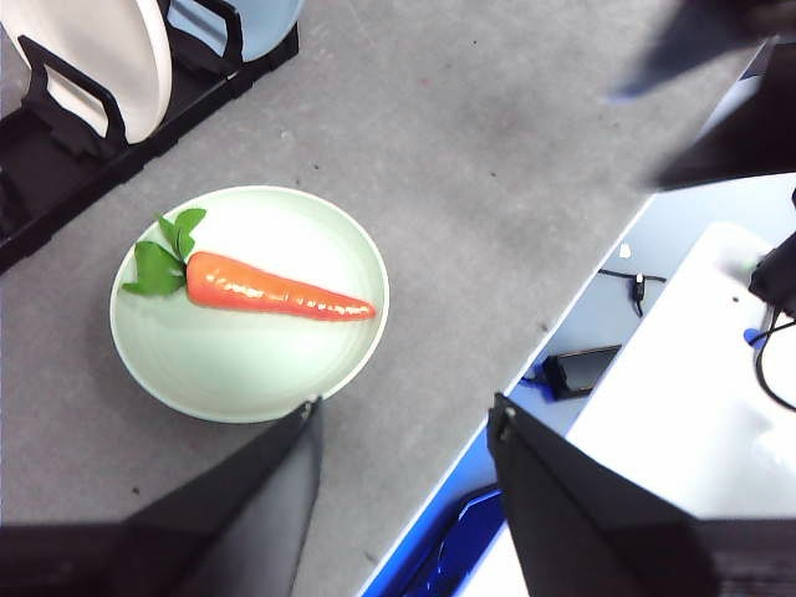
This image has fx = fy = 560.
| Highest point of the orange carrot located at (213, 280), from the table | 1.5 in |
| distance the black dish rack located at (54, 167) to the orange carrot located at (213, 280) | 7.7 in |
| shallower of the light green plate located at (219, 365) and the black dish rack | the light green plate |
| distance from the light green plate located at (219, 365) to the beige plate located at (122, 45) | 10.3 in |
